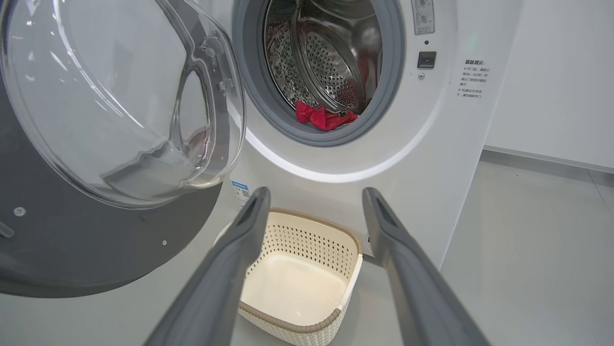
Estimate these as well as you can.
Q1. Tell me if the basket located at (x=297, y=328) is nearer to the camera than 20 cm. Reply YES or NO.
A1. NO

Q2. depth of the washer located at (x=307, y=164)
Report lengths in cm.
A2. 50.8 cm

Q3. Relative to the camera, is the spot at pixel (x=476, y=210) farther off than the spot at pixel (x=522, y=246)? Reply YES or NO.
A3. YES

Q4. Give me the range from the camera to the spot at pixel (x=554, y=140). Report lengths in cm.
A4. 69.9 cm

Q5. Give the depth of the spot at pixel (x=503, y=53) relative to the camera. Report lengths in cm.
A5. 24.8 cm

